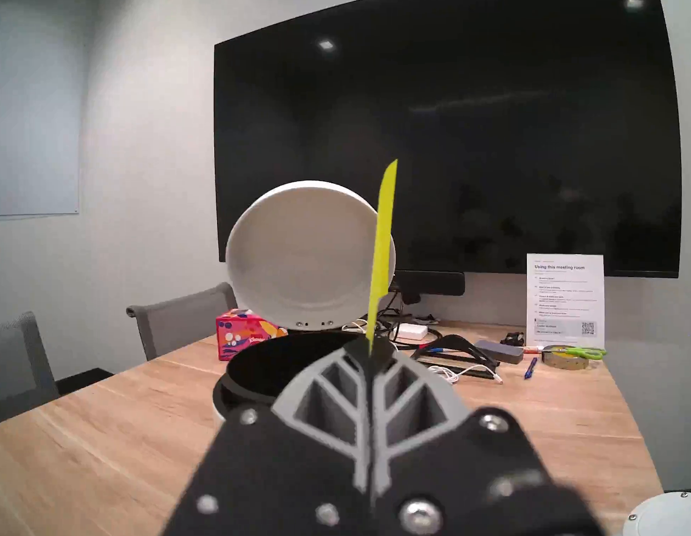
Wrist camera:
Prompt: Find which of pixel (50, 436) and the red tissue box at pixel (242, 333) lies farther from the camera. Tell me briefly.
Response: The red tissue box at pixel (242, 333), I'd say.

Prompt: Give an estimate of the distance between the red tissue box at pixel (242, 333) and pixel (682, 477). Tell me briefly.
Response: Looks like 163.7 cm.

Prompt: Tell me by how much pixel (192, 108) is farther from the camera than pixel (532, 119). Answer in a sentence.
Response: My estimate is 74.8 cm.

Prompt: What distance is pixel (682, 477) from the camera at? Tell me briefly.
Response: 92.2 cm or so.

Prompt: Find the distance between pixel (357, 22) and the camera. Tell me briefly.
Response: 110.8 cm or so.

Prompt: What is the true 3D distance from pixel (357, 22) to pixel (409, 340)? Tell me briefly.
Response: Close to 109.6 cm.

